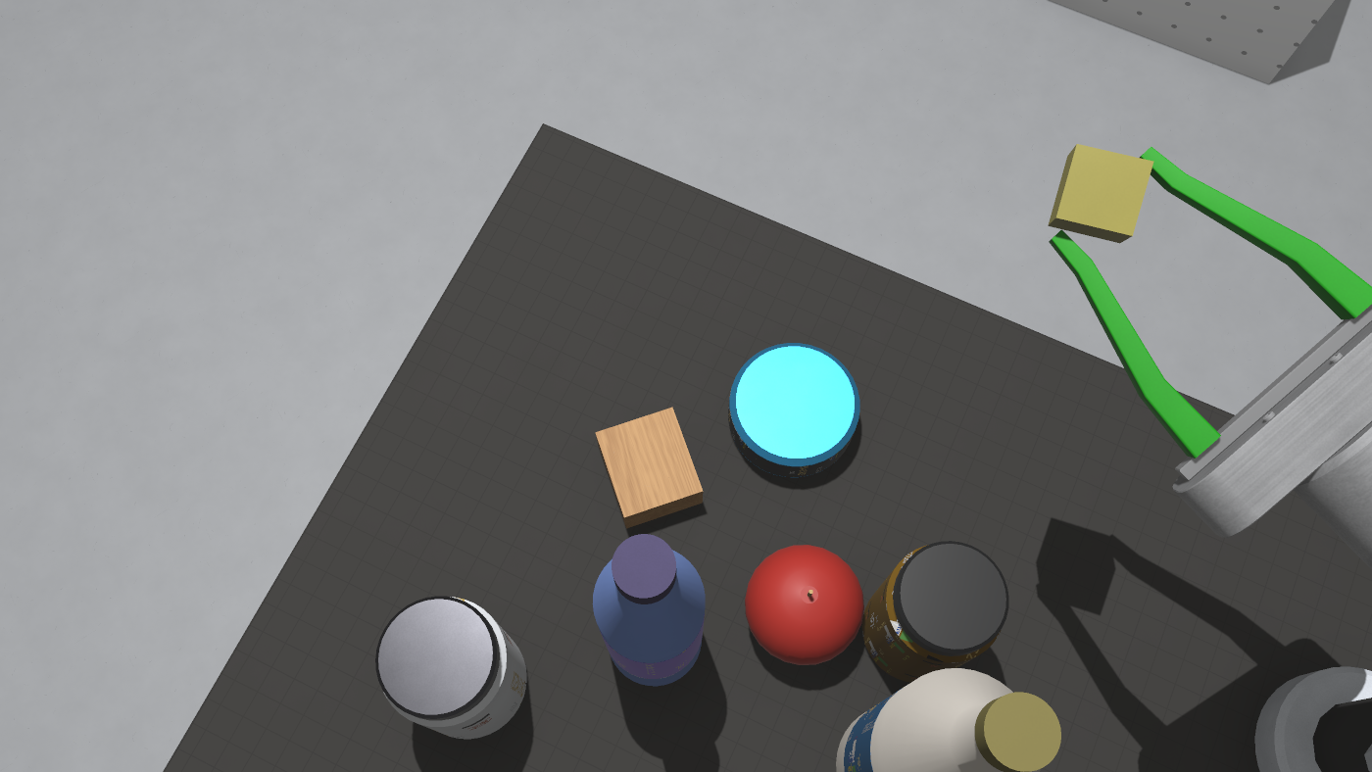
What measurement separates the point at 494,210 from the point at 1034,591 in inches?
17.83

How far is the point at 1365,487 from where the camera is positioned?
0.485 meters

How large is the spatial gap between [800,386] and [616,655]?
221 millimetres

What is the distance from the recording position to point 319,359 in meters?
1.784

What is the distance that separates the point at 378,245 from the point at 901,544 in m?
1.223

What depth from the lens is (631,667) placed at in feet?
2.349

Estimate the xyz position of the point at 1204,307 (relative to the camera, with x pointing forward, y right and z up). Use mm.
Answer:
(1814, 749, 114)

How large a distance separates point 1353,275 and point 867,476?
1.242ft

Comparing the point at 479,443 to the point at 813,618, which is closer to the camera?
the point at 813,618

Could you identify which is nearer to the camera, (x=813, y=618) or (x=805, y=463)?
(x=813, y=618)

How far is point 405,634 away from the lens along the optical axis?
679 mm

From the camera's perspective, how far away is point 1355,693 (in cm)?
75.3

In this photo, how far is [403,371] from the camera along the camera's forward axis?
0.858 metres

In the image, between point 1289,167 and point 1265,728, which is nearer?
point 1265,728

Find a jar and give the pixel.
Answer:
[451, 667]

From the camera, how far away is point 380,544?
81.8cm

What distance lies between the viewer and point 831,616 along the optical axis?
73.9 centimetres

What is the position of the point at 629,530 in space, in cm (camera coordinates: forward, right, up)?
(82.1, -3.7, -9.4)

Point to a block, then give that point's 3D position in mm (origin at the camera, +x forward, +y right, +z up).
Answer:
(1101, 193), at (509, 168, 78)
